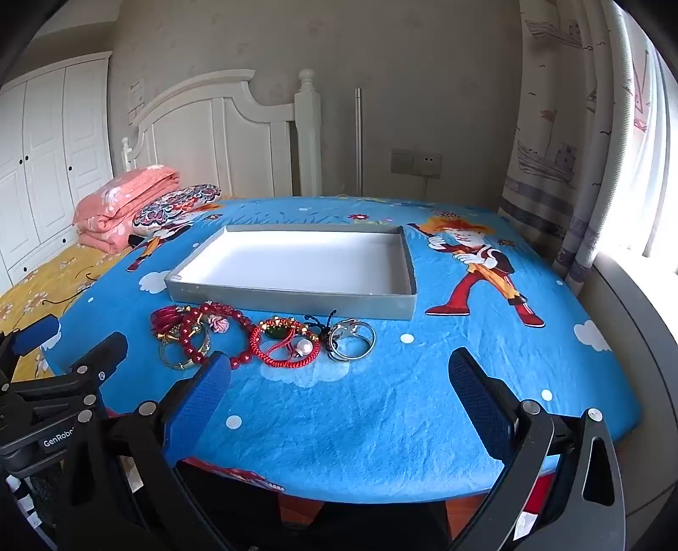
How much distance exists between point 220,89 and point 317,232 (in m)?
0.984

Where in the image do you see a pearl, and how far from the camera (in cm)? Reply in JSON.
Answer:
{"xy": [304, 347], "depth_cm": 21.7}

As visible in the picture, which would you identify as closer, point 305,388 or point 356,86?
point 305,388

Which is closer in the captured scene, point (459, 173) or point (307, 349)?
point (307, 349)

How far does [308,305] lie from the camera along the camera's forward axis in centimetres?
25.6

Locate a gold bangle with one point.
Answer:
[180, 360]

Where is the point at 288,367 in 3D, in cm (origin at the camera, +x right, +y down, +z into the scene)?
(-4.4, 7.3, 21.0)

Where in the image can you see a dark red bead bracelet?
(198, 339)

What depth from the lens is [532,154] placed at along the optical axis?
421mm

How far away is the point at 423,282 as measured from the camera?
0.310 meters

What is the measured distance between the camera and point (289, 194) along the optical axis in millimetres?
997

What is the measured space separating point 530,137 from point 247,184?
1041 mm

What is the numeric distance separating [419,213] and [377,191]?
42.8 centimetres

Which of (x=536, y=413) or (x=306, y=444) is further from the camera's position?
(x=306, y=444)

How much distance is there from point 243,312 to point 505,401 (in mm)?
259

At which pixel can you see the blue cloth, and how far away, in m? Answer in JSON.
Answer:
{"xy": [381, 416], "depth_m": 0.170}

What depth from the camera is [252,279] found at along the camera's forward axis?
0.320 metres

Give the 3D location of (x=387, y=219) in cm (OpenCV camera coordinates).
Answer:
(9.0, -11.8, 49.3)

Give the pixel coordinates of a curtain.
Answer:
[593,148]

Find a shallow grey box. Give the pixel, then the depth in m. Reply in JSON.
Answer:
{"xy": [293, 302], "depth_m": 0.257}

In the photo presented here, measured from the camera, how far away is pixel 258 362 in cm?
21.4

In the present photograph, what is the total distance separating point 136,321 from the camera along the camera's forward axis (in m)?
0.250

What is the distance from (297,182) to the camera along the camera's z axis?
38.23 inches
